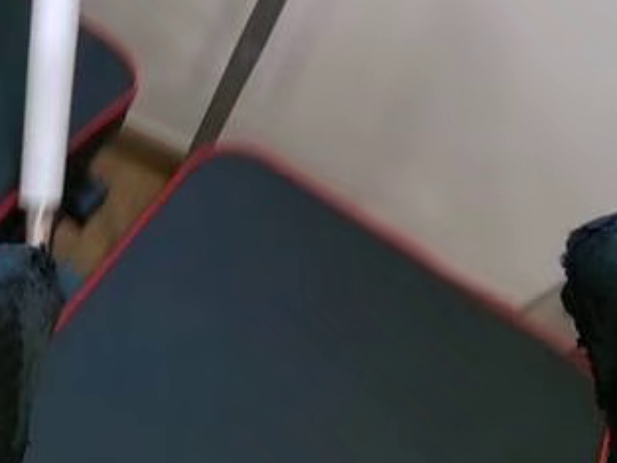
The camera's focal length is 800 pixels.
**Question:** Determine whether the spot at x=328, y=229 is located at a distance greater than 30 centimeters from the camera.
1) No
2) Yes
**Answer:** 2) Yes

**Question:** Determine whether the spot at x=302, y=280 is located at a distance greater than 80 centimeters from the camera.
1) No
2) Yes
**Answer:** 1) No

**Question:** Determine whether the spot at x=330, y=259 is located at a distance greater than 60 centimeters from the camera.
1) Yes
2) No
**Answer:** 2) No

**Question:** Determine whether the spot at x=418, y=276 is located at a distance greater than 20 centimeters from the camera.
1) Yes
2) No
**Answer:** 1) Yes

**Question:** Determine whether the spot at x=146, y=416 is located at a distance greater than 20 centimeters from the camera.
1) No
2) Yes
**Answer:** 2) Yes

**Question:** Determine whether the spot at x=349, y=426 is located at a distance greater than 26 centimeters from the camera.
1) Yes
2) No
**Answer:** 1) Yes

